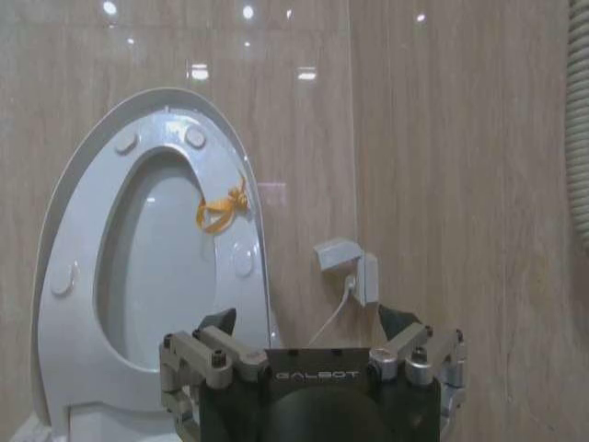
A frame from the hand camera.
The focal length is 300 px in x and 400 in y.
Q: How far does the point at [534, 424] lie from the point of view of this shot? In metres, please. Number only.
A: 0.316
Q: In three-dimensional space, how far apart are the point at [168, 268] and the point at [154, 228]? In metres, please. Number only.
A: 0.065
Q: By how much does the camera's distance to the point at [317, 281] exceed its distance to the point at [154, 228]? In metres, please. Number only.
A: 0.290
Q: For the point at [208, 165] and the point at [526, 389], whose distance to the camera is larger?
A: point at [208, 165]
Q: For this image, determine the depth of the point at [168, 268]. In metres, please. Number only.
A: 0.560
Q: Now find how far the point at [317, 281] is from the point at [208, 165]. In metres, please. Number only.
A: 0.426
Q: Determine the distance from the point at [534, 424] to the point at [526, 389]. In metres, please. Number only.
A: 0.026
